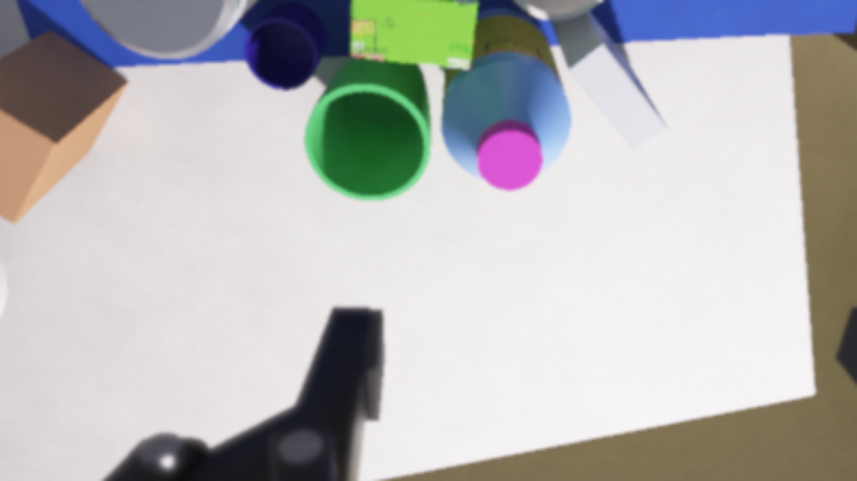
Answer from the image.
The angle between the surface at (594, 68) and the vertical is 89°.
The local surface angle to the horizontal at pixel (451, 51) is 0°.
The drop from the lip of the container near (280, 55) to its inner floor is 0.035 metres.
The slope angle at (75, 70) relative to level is 90°.
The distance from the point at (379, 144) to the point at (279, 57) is 0.081 metres.
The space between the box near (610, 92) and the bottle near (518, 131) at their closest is 0.007 metres.
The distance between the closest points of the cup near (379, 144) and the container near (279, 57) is 0.010 metres.
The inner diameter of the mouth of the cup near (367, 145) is 0.061 metres.
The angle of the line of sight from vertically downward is 32°.
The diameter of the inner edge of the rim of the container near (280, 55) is 0.037 metres.
